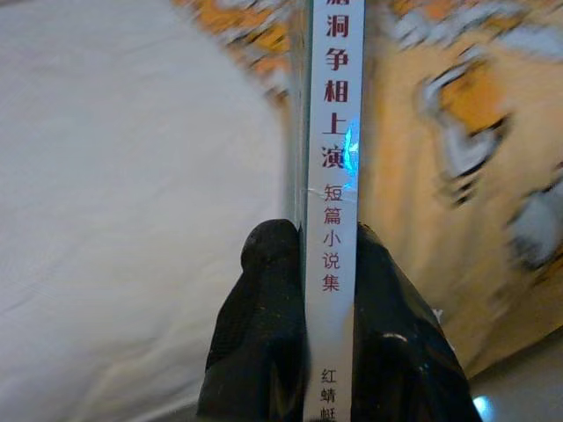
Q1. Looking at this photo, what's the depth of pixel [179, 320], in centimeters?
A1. I'd estimate 33.8 cm.

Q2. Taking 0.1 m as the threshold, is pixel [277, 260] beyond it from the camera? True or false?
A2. False.

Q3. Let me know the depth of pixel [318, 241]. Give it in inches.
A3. It's about 2.7 in away.

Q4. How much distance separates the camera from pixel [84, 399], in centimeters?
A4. 31.8 cm from the camera.

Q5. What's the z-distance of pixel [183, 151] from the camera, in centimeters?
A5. Roughly 45.9 cm.

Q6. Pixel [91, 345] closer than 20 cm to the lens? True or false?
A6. False.

